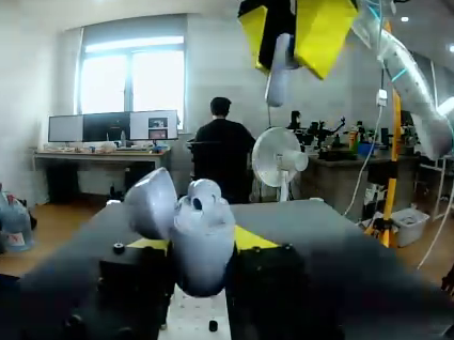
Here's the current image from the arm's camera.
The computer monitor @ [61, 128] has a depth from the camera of 244cm.
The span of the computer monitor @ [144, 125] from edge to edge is 31cm.
